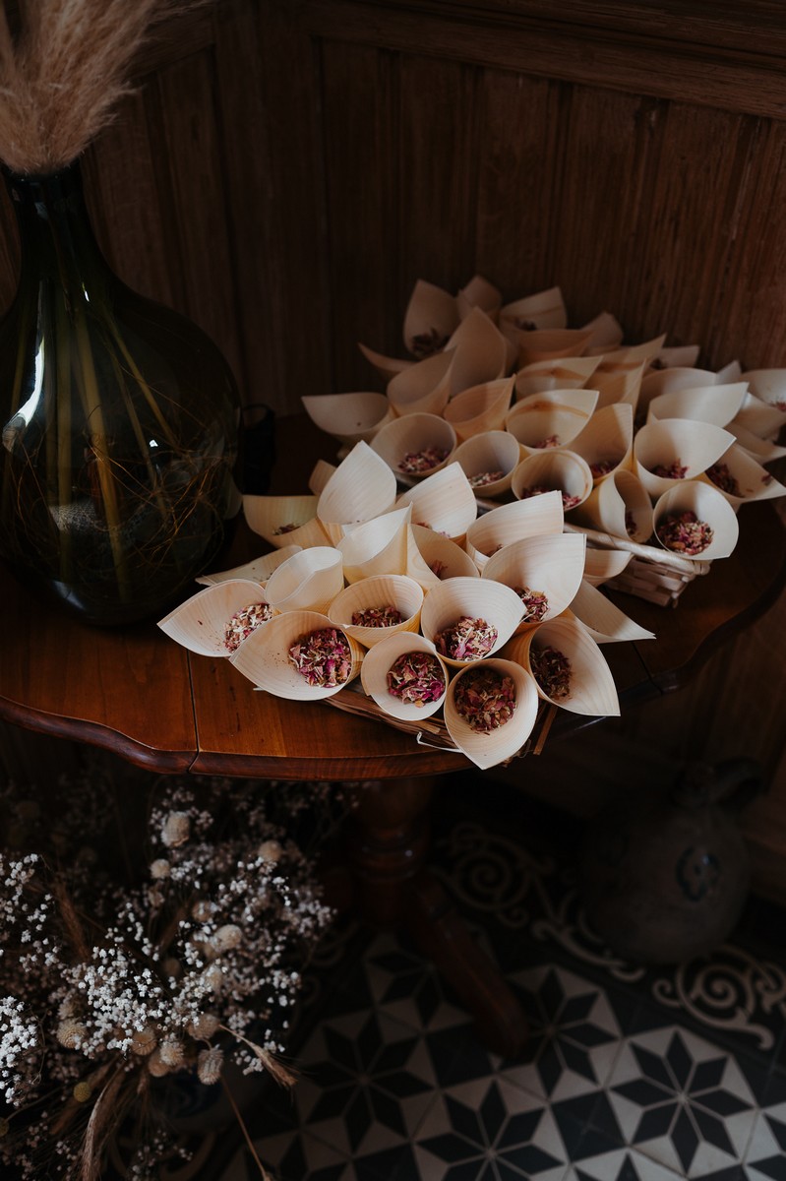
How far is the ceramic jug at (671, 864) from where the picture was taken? 213 centimeters
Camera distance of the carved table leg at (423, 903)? 216 centimeters
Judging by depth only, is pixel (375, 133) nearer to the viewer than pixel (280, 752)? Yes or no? no
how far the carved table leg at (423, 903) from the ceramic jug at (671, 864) 35 centimeters
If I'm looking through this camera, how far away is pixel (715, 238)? 185 centimeters
